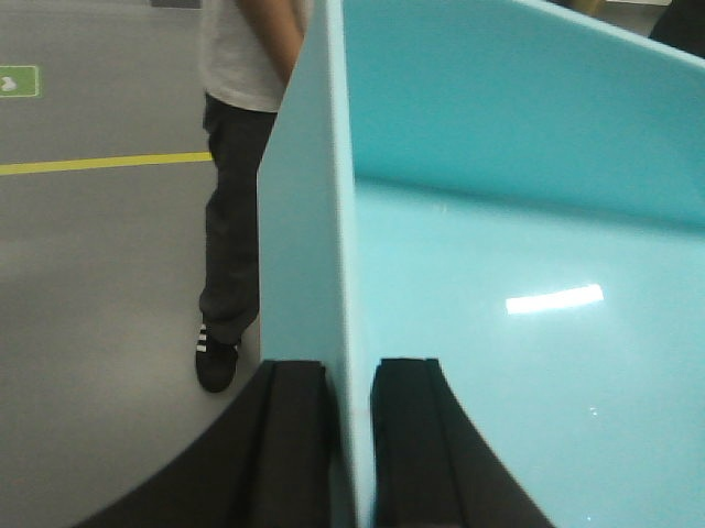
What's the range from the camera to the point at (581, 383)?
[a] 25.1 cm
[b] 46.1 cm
[a] 25.1 cm
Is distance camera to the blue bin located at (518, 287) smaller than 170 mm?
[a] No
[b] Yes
[a] No
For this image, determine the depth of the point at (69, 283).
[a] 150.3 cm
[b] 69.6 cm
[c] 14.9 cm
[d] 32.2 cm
[a] 150.3 cm
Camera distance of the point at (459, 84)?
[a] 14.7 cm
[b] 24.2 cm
[b] 24.2 cm
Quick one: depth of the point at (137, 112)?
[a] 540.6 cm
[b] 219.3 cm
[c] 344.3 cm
[b] 219.3 cm
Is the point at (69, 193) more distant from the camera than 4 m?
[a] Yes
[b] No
[b] No
